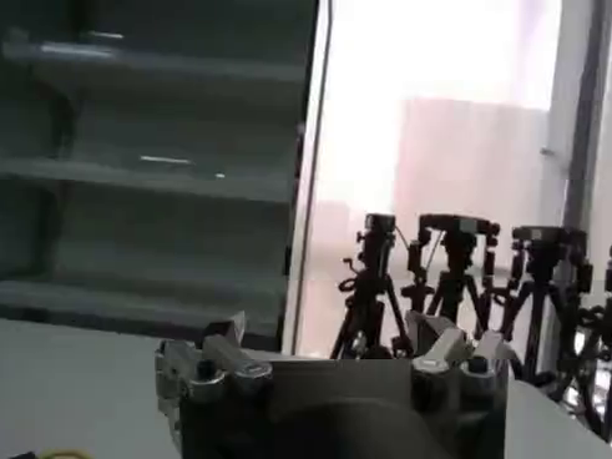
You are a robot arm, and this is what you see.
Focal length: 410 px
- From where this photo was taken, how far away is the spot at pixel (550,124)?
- 1645 millimetres.
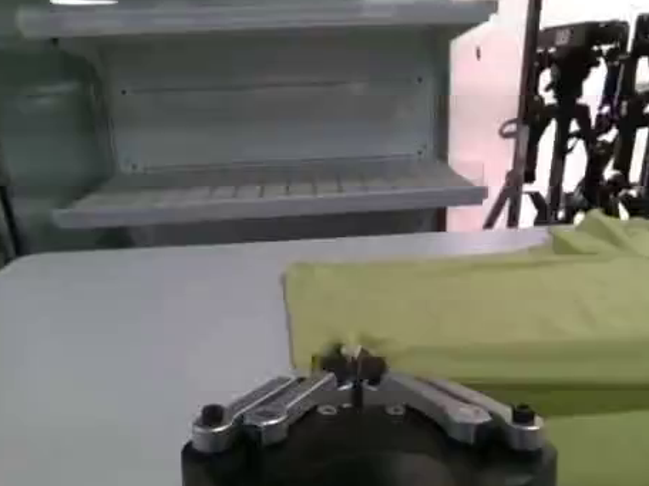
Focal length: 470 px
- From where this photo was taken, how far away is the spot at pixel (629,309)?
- 368 millimetres.
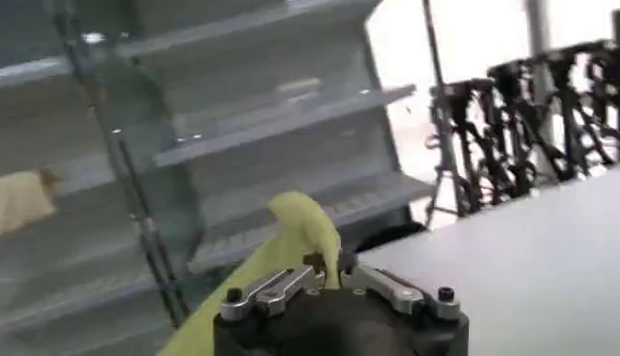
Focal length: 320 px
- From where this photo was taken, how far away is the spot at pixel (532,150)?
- 1479 millimetres.
